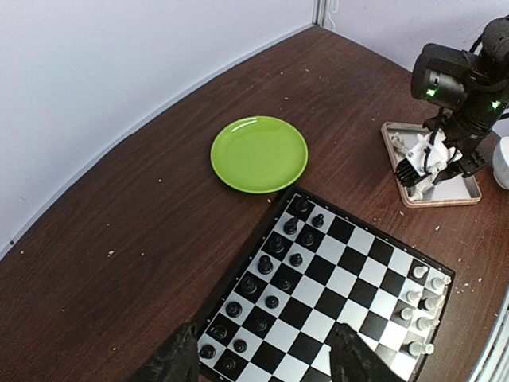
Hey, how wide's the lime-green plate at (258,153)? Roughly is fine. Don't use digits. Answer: Fifteen centimetres
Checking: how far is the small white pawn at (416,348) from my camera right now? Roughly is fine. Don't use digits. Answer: Twenty-six centimetres
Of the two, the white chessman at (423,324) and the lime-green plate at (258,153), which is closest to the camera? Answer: The white chessman
